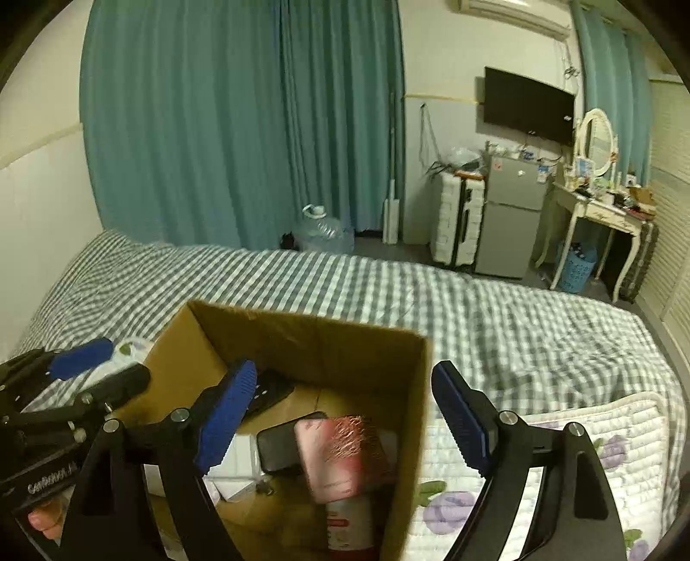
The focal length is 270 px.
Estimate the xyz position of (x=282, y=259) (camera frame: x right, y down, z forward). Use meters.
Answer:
(-0.111, -0.054, 0.460)

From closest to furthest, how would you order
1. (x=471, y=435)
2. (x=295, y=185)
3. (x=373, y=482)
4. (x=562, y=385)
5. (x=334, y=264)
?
(x=471, y=435), (x=373, y=482), (x=562, y=385), (x=334, y=264), (x=295, y=185)

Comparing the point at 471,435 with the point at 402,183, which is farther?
the point at 402,183

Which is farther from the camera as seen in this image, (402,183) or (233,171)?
(402,183)

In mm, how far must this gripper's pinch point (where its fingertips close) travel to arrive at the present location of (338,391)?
143

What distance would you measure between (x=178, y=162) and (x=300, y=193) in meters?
1.22

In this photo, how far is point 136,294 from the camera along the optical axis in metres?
0.38

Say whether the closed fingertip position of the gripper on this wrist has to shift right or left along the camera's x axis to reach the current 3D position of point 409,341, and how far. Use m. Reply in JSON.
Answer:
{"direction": "right", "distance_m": 0.045}

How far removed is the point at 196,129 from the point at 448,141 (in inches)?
62.83

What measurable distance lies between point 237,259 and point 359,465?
0.42 m

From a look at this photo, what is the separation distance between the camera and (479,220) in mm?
1437

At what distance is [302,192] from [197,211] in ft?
3.55

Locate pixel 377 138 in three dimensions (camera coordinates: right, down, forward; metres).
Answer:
(0.244, -1.136, 1.757)

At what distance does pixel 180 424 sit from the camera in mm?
66

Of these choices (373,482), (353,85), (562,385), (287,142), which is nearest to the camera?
(373,482)

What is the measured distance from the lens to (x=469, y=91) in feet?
4.29

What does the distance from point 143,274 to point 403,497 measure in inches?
23.42

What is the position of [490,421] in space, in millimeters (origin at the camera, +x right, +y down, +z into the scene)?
(47, 43, 69)

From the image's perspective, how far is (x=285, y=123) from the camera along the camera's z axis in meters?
1.78

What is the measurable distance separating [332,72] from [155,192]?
5.058 feet

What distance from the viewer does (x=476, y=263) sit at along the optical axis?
1602mm

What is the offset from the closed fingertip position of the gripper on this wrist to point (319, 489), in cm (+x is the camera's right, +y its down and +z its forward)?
(-1.9, 10.6, 2.1)

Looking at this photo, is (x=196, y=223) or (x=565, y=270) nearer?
(x=196, y=223)

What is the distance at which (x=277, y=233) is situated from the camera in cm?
197.5

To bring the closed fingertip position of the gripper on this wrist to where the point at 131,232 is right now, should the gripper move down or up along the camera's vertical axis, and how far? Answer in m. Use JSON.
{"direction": "up", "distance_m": 0.276}

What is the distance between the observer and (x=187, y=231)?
3.746 feet

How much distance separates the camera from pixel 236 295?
1.246 ft
